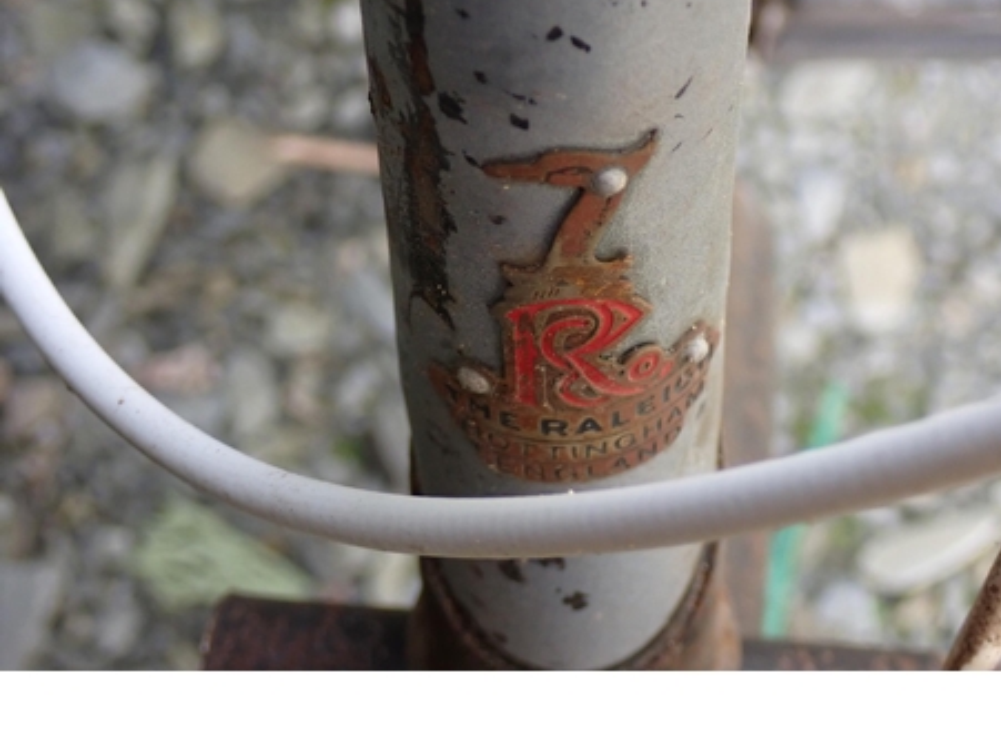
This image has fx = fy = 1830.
what is distance of the bicycle frame tube @ (558,201) to the camera
Answer in metres. Round it. Just the number.
0.18
what is distance of the head badge decal @ (578,343) to the camera
Answer in metres. Round it. Just the number.
0.19
what is distance of the spot at (704,65) to the camera
Answer in metres. Round it. Just the number.
0.18
what is distance of the spot at (662,54) to the camera
Answer in metres. Round it. Just the number.
0.17
what is distance of the spot at (642,329) to the camera
Answer in metres. Round it. Just the number.
0.20
what is distance of the spot at (691,72) to the camera
Answer in metres. Round it. Just the number.
0.18
Checking: how far is the bicycle frame tube @ (558,201) from the head badge decal @ (578,343) in metres? Round it. Just the number.
0.02
What's the distance between the spot at (642,329) and the spot at (704,65) in metres? Round it. Just the number.
0.03
